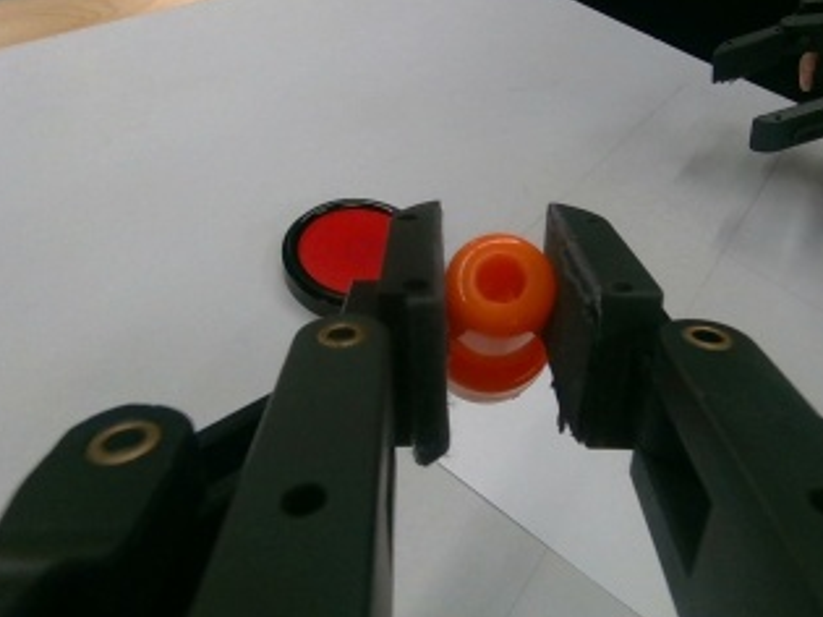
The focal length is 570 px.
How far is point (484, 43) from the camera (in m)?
0.437
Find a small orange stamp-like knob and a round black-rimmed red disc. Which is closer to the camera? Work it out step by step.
Small orange stamp-like knob: pixel (497, 270), depth ≈ 10.4 cm
Round black-rimmed red disc: pixel (333, 247), depth ≈ 25.2 cm
Compare the depths: 10.4 < 25.2
Closer: small orange stamp-like knob
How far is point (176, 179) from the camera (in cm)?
27.8
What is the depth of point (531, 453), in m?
0.219
